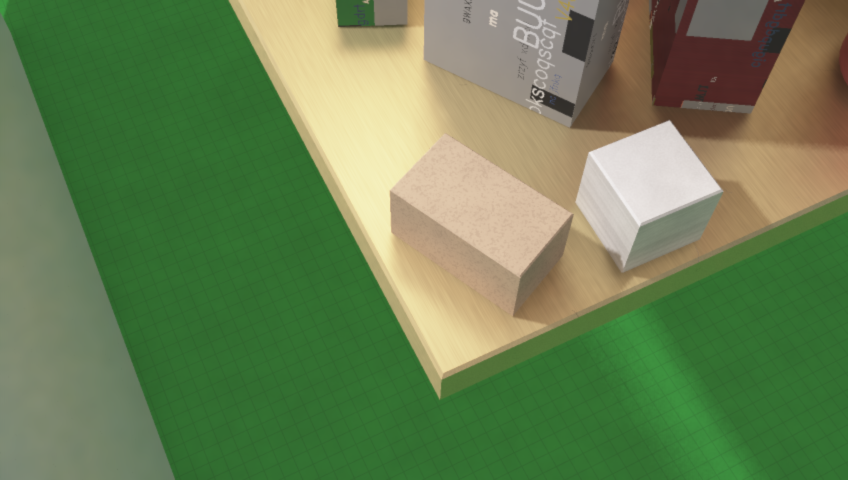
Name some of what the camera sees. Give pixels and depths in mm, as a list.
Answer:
- box (479,222): 463 mm

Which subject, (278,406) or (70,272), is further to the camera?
(278,406)

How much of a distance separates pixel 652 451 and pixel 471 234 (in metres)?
0.918

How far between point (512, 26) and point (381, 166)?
0.332 ft

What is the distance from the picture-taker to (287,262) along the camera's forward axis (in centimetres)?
142.7

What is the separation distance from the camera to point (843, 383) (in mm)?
1340

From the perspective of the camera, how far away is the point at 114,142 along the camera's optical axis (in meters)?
1.534

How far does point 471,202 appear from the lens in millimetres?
469

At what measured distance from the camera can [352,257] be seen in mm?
1433

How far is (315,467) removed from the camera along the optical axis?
4.173 ft

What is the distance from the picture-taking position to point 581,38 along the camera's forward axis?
484mm

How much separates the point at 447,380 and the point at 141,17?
4.488ft

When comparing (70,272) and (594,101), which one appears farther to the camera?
(70,272)

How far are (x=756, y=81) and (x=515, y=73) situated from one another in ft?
0.424

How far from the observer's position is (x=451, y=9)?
0.520 m

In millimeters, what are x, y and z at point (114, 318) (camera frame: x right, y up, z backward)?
(-429, -109, -1357)

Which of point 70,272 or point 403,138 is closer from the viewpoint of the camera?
point 403,138

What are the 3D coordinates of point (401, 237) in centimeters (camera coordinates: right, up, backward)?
(-1.2, 0.1, -50.3)
